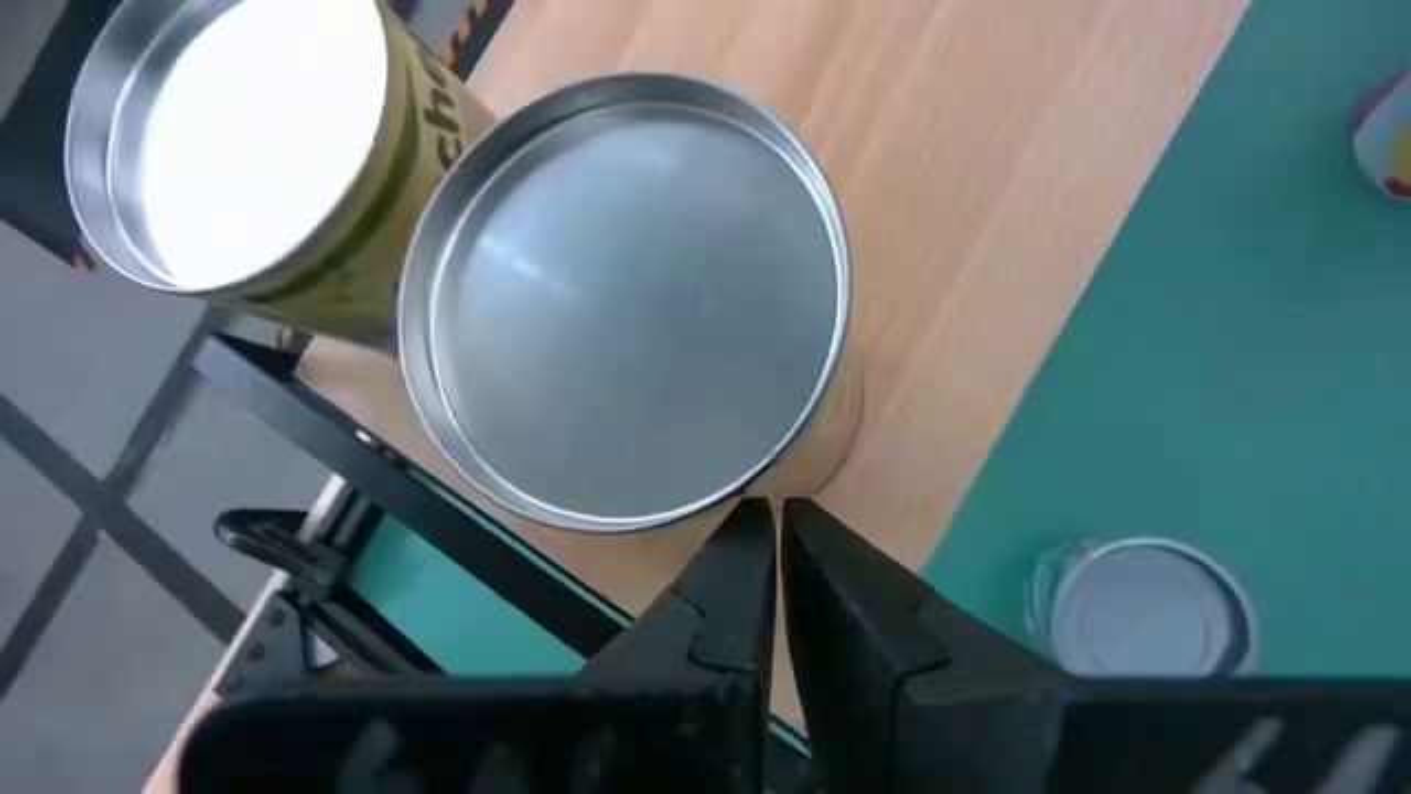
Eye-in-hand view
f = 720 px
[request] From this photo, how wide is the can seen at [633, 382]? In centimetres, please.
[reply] 6.8
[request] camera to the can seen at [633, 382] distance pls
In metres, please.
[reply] 0.103
